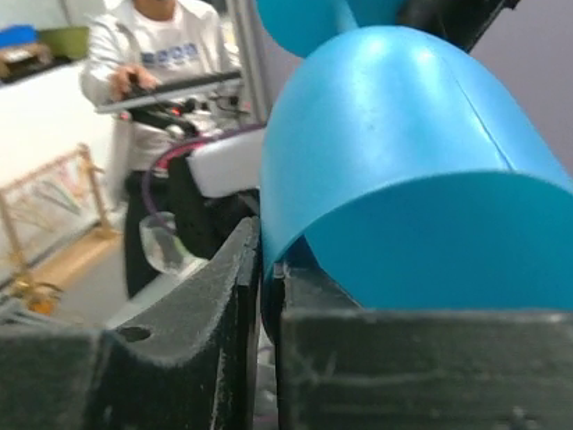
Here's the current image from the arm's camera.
What's the distance to the spot at pixel (385,9) from the camera position?
A: 22.2 cm
B: 10.2 cm
A: 22.2 cm
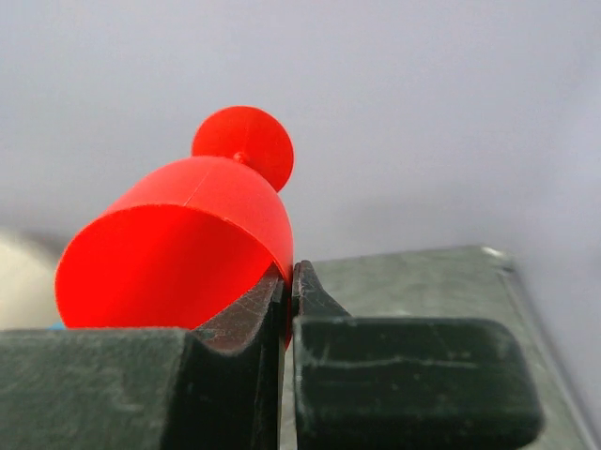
What's the distance to the spot at pixel (319,123) from the camera position?
A: 16.9 cm
B: 30.7 cm
C: 9.3 cm
D: 55.6 cm
D: 55.6 cm
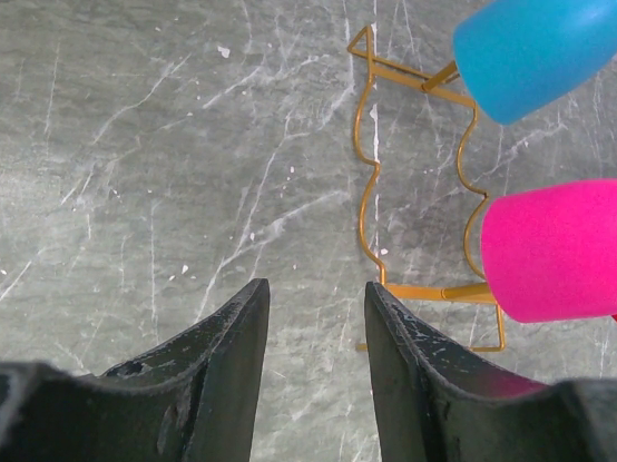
What's the distance to the spot at pixel (21,246) from the camera position?
A: 32.0 cm
B: 15.3 cm
A: 32.0 cm
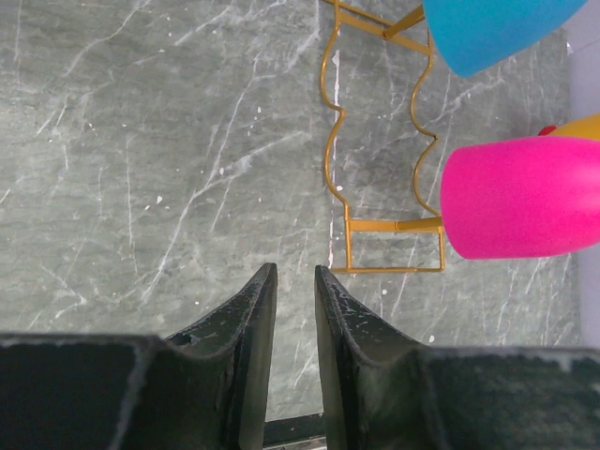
What's the distance to the spot at pixel (285,248) from the camera position?
A: 10.2 cm
B: 39.4 cm
C: 20.1 cm
D: 5.2 cm
B: 39.4 cm
